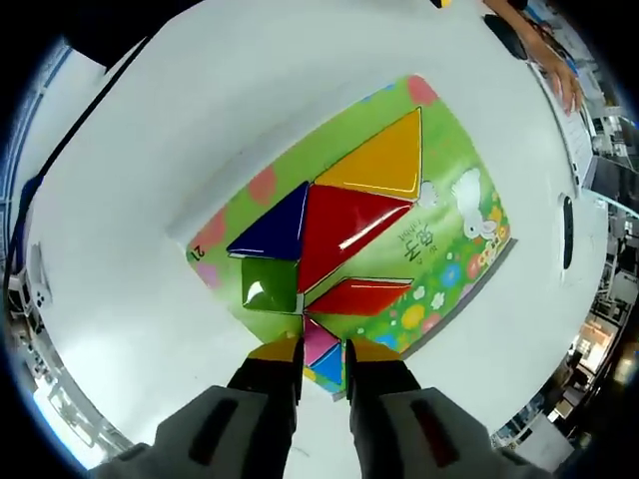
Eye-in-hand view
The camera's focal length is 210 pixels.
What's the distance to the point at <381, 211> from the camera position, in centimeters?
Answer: approx. 12 cm
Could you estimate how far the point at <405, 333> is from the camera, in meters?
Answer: approx. 0.13 m
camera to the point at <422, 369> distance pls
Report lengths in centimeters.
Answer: approx. 17 cm
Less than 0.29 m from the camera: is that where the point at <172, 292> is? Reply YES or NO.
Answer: YES
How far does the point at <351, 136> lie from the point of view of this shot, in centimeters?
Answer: approx. 11 cm
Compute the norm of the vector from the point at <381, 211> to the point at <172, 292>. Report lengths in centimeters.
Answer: approx. 18 cm
